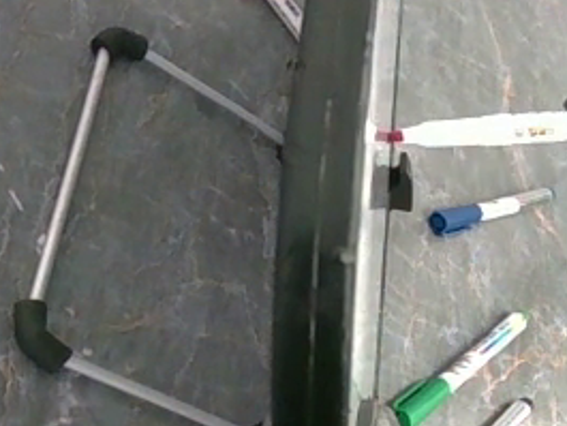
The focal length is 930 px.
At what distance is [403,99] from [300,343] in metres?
0.460

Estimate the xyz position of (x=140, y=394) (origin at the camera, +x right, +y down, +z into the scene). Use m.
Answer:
(-0.050, 0.065, 0.326)

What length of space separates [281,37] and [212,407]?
0.211 meters

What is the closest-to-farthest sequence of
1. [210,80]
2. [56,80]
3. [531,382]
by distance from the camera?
[56,80]
[210,80]
[531,382]

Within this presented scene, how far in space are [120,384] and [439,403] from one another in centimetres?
17.1

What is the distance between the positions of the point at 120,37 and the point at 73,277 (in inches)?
4.36

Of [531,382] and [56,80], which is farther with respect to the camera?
[531,382]

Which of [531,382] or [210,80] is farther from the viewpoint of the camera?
[531,382]

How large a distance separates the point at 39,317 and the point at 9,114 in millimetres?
79

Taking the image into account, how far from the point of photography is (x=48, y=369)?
1.009 feet

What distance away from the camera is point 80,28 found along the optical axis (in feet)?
1.270

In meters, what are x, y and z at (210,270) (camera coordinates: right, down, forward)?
(-0.029, 0.024, 0.378)

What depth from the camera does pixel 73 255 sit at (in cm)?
33.6

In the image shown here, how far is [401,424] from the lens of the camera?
40.9 cm

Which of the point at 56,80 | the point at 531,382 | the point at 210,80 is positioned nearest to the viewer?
the point at 56,80

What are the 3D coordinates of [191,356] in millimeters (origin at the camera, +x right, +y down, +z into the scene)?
(-35, 55, 351)

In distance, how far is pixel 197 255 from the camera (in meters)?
0.376

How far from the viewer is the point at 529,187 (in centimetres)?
60.0

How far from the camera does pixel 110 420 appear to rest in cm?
31.6

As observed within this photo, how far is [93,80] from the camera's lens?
37.5 centimetres

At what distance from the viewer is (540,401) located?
50.1cm

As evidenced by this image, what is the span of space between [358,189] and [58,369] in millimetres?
241
